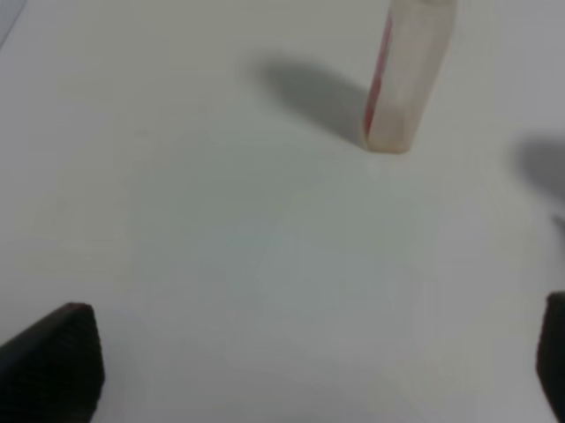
how about the point at <82, 122>, is it farther than 100 centimetres from the camera
True or false?
false
At what distance from the camera does the point at <382, 150> appear? Tell me briefly.
43.9 centimetres from the camera.
Can you estimate how far the bottle located at <406, 75> is from the point at <309, 279>? Answer in a sentence.
They're about 15.4 centimetres apart.
Order the bottle located at <406, 75> and the point at <455, 150> by distance to the camera: which is closest? Answer in a sentence.
I'd say the bottle located at <406, 75>.
Tell me the distance between the point at <548, 277> and the point at <456, 251>. Tell me briefly.
About 6.3 centimetres, straight-line.
Depth estimate for the point at <309, 279>, please. Tell me briefly.
Close to 36.3 centimetres.
